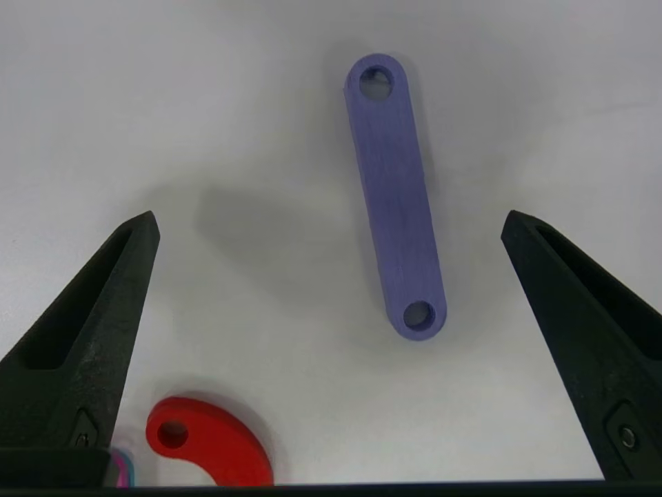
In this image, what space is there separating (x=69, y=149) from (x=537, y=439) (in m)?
0.183

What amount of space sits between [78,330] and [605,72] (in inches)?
6.35

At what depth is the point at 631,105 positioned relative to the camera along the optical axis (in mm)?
144

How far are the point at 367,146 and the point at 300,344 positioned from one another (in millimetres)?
67

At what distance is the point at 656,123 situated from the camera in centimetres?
14.5

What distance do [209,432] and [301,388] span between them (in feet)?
0.110

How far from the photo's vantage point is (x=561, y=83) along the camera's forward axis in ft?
0.463

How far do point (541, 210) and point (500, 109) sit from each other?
1.36 inches

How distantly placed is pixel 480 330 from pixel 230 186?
94 millimetres

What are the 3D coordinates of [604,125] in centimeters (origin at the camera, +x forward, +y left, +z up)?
(14.4, -8.5, 3.9)

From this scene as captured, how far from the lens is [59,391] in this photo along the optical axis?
67 mm

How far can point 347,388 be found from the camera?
151 millimetres

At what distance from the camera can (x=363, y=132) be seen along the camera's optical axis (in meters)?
0.131

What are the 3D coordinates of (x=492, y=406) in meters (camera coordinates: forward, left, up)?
(0.156, -0.055, -0.054)

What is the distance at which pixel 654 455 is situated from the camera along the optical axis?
7.3cm

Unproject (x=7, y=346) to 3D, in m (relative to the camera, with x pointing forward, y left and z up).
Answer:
(0.139, 0.107, -0.033)

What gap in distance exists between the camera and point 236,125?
5.32 inches

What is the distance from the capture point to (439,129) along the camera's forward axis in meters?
0.140
